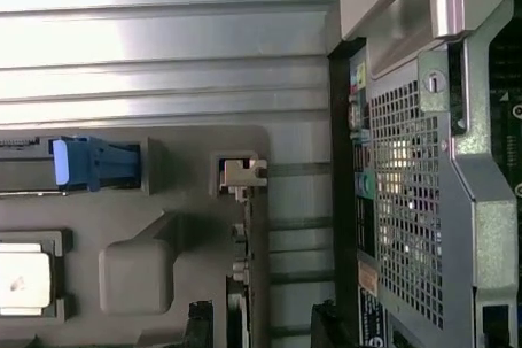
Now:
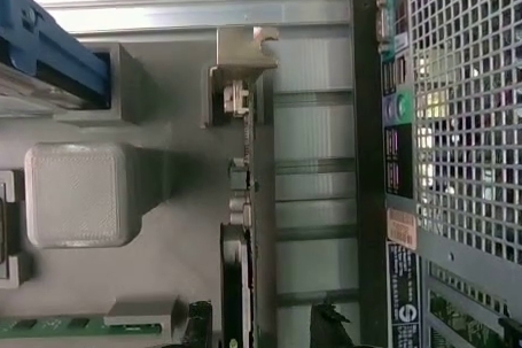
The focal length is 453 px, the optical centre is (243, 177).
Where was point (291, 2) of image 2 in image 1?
[282, 92]
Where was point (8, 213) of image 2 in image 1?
[57, 265]
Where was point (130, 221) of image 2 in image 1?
[168, 297]
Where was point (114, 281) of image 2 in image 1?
[139, 318]
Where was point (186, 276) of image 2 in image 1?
hidden
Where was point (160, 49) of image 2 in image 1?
[176, 132]
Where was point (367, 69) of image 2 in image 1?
[342, 149]
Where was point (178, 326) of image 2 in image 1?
out of view
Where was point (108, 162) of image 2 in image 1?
[154, 261]
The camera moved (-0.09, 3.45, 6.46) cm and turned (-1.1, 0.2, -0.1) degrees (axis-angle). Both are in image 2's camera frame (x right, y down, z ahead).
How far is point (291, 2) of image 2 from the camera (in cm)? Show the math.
Same point in image 1: (282, 92)
Lens distortion: small
Without the rotation = (282, 92) rotated by (1.1, -0.2, 0.1) degrees = (281, 83)
Shift in y = 83 − 2 = 81 px
Pixels from centre = 83 − 177 = -94 px
Depth = (focal length × move down − pixels from centre × move ahead) ÷ shift = (453 × 3.45 − (-94) × 6.46) ÷ 81 = (1562.85 − (-607.24)) ÷ 81 = 2170.09 ÷ 81 = 26.8 cm
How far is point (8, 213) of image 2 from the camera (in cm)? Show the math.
Same point in image 1: (57, 265)
Lens distortion: small
Without the rotation = (57, 265) rotated by (1.1, -0.2, 0.1) degrees = (56, 256)
Shift in x = 56 − 8 = 48 px
Pixels from centre = 56 − 243 = -187 px
Depth = (focal length × move right − pixels from centre × move ahead) ÷ shift = (453 × (-0.09) − (-187) × 6.46) ÷ 48 = (-40.77 − (-1208.02)) ÷ 48 = 1167.25 ÷ 48 = 24.3 cm
